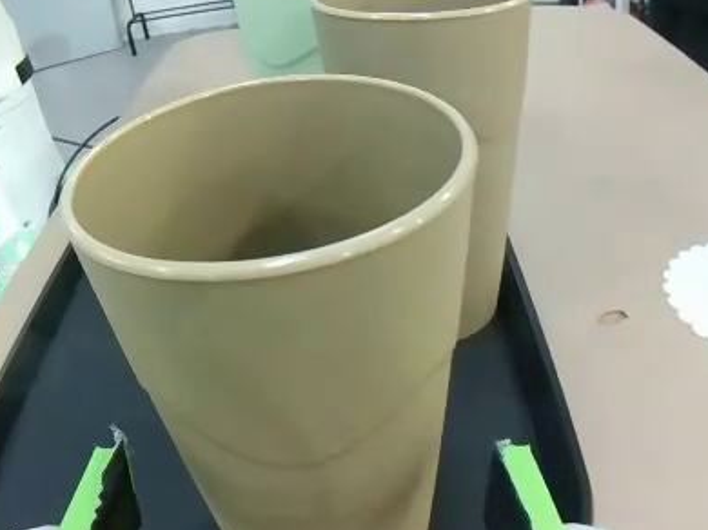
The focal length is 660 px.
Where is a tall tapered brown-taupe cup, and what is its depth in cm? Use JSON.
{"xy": [269, 233], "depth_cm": 18.2}
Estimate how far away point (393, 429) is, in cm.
13.4
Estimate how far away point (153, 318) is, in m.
0.11
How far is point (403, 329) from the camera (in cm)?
11.6
